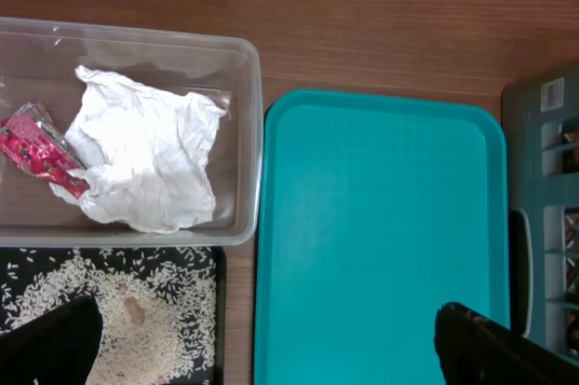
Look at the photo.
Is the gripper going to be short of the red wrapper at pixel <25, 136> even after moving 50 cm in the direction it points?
nope
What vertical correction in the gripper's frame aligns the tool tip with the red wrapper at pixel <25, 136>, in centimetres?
2.9 cm down
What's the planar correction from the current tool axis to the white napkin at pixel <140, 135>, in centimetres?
13.8 cm left; 3.7 cm down
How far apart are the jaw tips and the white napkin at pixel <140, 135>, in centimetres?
32.2 cm
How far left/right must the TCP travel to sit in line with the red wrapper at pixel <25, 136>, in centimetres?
24.1 cm left
